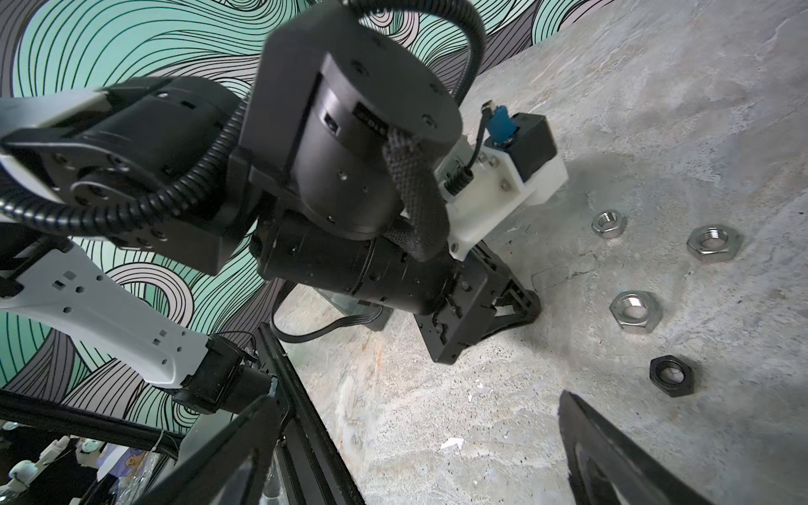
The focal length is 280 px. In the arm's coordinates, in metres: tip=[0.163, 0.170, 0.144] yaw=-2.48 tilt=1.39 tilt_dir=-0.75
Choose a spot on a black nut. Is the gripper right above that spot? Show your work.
Black nut: pixel (671, 376)
Where the gripper would land: (568, 491)
Gap right in the picture ~ 0.077 m
Gap up in the picture ~ 0.039 m
Picture right, in the arm's axes = (cos(yaw), sin(yaw)) = (cos(-2.48), sin(-2.48)) = (-0.789, -0.614)
Picture up, in the arm's axes = (-sin(yaw), cos(yaw)) = (0.614, -0.789)
Move = gap right * picture right + gap up * picture up = 0.077 * (-0.789, -0.614) + 0.039 * (0.614, -0.789) = (-0.037, -0.078) m
Target = tip + move = (0.163, 0.170) + (-0.037, -0.078) = (0.126, 0.092) m
Distance to move = sqrt((-0.037)**2 + (-0.078)**2) = 0.086 m
Lined up (within 0.02 m)? 0.086 >= 0.02, so no
